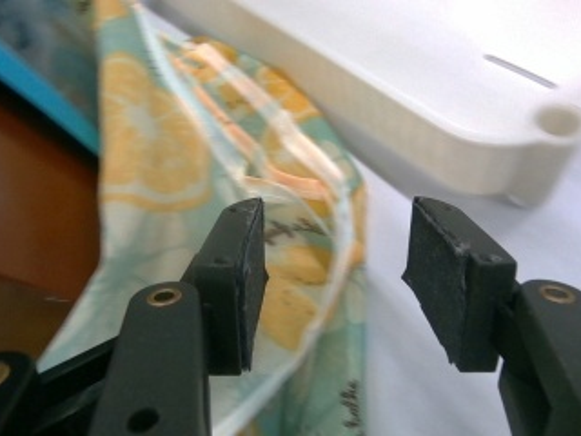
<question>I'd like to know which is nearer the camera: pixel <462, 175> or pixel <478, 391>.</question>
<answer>pixel <478, 391></answer>
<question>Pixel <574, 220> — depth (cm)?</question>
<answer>13.7 cm</answer>
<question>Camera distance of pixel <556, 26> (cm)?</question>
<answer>18.0 cm</answer>
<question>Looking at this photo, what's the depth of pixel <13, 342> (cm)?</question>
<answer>9.6 cm</answer>
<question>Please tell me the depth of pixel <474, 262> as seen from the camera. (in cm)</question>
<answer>7.1 cm</answer>
